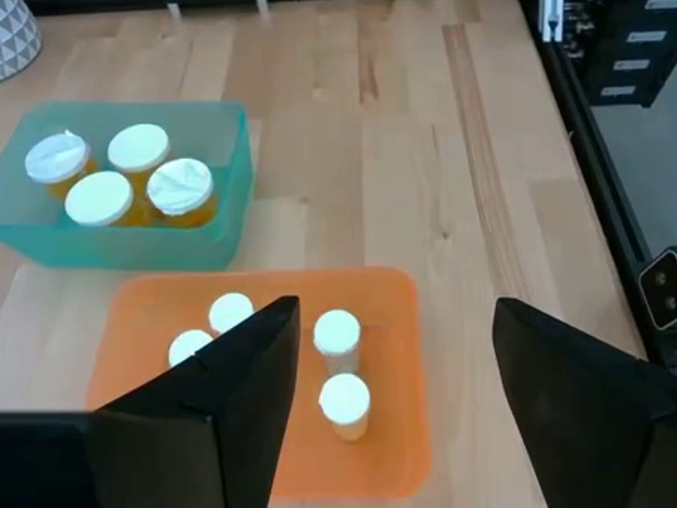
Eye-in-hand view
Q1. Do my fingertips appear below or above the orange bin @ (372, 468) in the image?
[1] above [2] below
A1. [1]

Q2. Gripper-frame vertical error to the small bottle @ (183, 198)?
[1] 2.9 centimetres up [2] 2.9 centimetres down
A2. [2]

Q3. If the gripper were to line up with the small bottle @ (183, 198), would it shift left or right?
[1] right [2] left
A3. [2]

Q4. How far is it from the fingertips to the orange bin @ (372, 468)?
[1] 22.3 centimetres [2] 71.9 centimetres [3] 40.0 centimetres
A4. [1]

